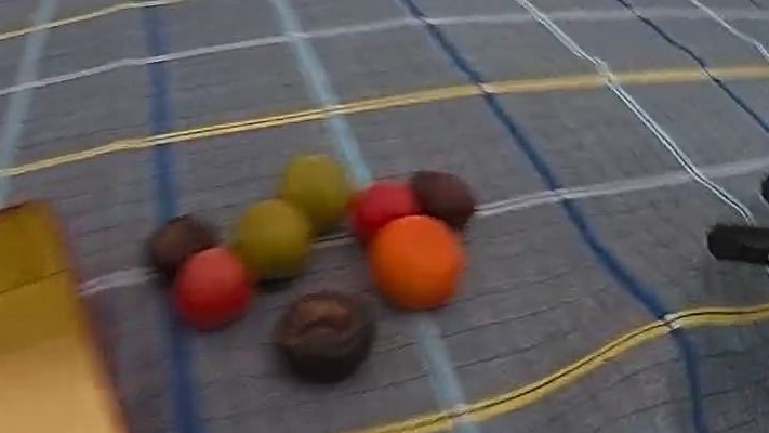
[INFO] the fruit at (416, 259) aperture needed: 1.6 in
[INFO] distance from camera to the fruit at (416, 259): 10.8 in
